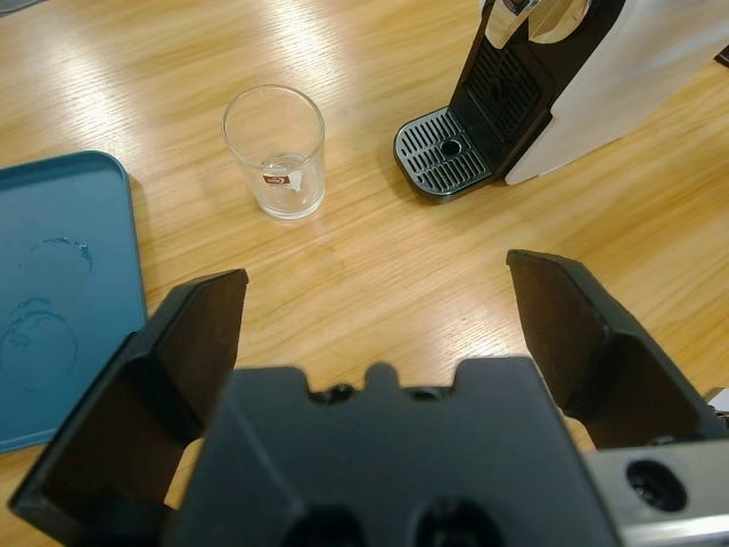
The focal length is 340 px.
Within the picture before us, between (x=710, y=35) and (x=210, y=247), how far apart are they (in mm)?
420

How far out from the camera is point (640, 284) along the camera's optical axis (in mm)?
339

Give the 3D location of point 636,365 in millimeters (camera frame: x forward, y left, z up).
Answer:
(70, -55, -15)

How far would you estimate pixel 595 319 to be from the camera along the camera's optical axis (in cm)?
7.6

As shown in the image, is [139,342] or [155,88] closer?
[139,342]

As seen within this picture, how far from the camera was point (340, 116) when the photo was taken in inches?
13.67

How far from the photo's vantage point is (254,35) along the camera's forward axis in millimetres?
360

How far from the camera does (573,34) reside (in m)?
0.196

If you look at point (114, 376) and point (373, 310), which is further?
point (373, 310)

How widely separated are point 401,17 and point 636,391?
466 mm

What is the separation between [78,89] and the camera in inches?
12.69

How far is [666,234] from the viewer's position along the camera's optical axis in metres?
0.357

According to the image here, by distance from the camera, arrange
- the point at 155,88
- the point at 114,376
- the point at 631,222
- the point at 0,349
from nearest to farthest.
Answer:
the point at 114,376
the point at 0,349
the point at 155,88
the point at 631,222

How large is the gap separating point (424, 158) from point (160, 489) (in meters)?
0.310

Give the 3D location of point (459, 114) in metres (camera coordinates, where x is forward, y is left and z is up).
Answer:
(0.321, -0.083, 0.171)

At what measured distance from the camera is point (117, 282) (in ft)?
0.922

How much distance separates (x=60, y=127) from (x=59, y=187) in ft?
0.222

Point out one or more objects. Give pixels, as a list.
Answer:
- glass (275, 149)
